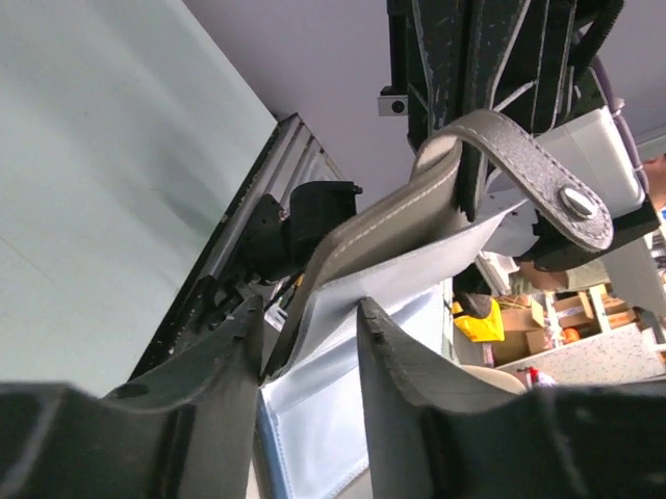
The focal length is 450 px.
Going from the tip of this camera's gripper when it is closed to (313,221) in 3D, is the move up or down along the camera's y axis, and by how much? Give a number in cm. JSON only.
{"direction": "up", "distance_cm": 4.7}

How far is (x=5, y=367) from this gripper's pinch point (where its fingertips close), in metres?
0.271

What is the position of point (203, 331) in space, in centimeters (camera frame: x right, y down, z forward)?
(-13.1, 8.2, 44.6)

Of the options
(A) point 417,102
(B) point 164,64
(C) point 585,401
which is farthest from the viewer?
(B) point 164,64

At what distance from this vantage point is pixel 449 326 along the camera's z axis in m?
1.003

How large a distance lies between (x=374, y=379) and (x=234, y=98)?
23.11 inches

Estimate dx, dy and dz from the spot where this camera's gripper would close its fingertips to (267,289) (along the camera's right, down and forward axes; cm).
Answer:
(-7.0, 2.8, 38.0)

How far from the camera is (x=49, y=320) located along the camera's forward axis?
330mm

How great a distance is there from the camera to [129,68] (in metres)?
0.480

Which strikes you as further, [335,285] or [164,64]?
[164,64]

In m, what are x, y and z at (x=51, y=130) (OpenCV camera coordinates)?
(-0.247, -0.104, 0.381)

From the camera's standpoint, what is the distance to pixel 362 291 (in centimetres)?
13.1

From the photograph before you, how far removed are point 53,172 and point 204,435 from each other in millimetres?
386

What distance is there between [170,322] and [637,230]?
17.61 inches

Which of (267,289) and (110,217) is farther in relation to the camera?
(267,289)

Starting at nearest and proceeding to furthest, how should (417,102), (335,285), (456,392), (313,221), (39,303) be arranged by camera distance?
(456,392) < (335,285) < (417,102) < (39,303) < (313,221)

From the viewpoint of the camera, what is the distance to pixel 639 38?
583 mm

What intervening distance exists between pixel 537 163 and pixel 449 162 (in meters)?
0.025

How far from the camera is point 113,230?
0.400m

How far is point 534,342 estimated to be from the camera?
11.785 ft

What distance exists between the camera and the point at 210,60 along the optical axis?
0.606 metres

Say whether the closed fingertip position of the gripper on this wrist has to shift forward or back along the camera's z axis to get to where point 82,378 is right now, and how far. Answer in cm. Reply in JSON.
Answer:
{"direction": "forward", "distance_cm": 18.7}

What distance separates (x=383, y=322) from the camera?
117 millimetres

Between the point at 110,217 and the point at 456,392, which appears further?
the point at 110,217

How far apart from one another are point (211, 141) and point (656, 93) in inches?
23.97

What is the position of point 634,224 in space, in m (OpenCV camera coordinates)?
(0.277, -0.023, 0.419)

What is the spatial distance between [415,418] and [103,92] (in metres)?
0.483
